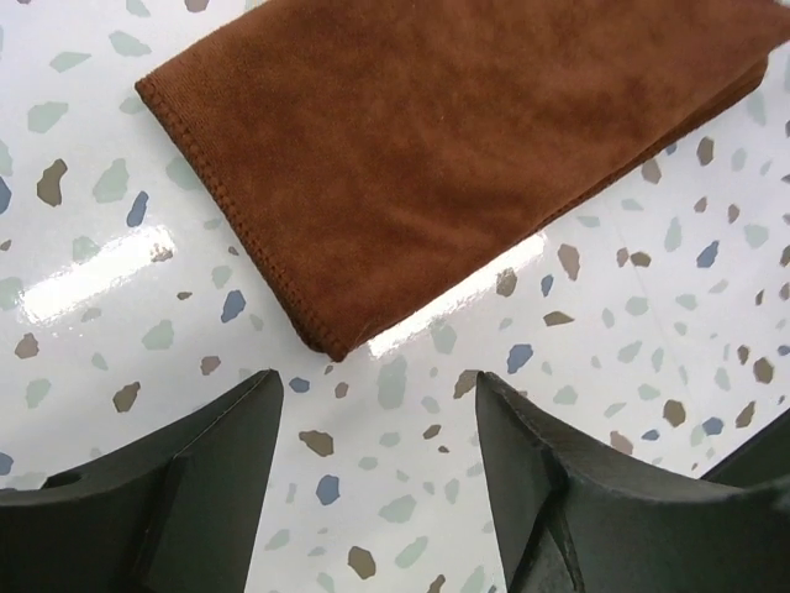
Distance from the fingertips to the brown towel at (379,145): 11.6 cm.
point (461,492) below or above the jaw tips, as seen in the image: Below.
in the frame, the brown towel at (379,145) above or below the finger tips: Above.
